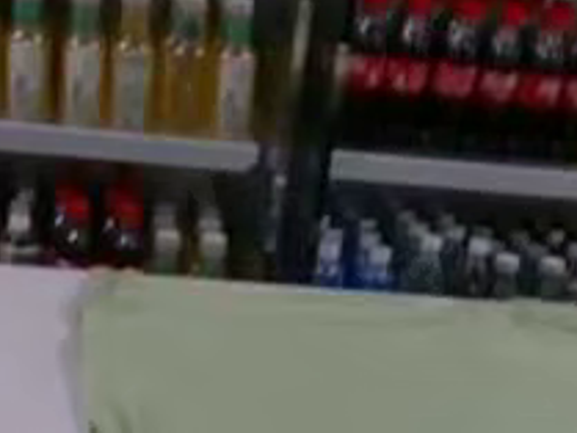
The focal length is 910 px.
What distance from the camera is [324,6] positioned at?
1226 millimetres

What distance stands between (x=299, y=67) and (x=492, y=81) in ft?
1.132

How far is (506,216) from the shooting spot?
1.725 m

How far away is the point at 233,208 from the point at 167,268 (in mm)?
149

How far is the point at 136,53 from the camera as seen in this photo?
1.299m

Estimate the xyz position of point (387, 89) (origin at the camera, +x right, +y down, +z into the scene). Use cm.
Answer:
(14.5, -18.5, 139.3)

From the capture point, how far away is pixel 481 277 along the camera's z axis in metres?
1.485

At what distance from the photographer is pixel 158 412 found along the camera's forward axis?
0.470m

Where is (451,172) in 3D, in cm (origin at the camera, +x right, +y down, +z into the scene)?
(24.5, -6.3, 141.6)

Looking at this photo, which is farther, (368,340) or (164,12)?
(164,12)

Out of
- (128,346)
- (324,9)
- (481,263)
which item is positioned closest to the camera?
(128,346)

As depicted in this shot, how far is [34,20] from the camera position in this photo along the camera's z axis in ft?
4.154

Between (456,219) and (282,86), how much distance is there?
22.19 inches

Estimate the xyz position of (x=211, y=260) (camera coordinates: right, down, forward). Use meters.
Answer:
(-0.121, 0.070, 1.396)

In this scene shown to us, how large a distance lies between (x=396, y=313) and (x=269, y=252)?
0.682 metres

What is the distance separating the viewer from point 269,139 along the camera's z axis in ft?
4.290

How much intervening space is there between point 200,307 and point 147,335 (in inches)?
2.01

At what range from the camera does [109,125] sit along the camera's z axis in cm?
132.4

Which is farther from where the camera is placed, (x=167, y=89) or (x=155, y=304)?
(x=167, y=89)

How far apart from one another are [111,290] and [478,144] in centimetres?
97.4

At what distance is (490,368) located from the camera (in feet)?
1.926

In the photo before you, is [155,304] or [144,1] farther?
[144,1]

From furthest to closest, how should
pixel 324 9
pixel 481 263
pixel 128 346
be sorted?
pixel 481 263, pixel 324 9, pixel 128 346
